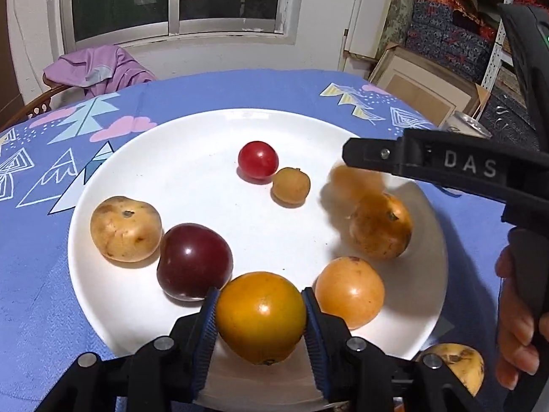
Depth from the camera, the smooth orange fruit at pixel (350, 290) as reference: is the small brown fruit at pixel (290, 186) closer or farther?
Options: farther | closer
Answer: farther
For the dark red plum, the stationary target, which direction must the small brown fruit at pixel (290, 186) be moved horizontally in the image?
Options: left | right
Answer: left
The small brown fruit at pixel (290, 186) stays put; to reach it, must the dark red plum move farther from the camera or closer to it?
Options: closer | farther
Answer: farther
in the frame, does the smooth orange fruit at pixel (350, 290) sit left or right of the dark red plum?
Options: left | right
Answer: right
